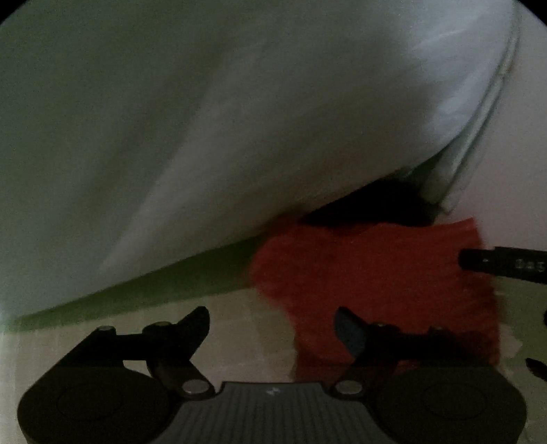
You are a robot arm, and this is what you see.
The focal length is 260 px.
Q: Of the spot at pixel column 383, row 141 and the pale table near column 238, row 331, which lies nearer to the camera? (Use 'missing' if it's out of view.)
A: The spot at pixel column 383, row 141
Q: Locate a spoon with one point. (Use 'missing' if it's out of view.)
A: missing
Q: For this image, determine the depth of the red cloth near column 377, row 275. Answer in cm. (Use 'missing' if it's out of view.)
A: About 22.4 cm
